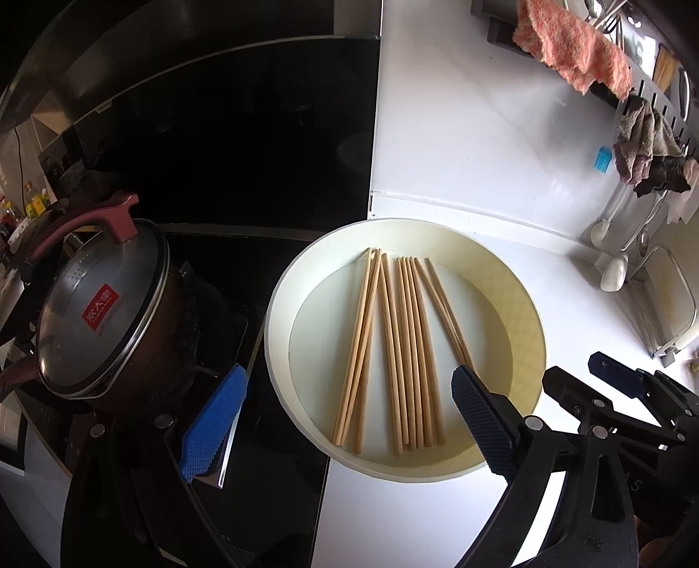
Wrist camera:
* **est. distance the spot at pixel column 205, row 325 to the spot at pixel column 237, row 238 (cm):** 19.7
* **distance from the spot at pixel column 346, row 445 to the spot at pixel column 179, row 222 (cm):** 46.1
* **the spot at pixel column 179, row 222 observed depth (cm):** 41.8
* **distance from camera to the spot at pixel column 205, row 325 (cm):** 25.5
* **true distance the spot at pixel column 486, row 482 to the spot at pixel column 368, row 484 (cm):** 13.0
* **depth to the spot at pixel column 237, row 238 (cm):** 40.6
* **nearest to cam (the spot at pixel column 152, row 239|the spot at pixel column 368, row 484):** spot at pixel column 152, row 239
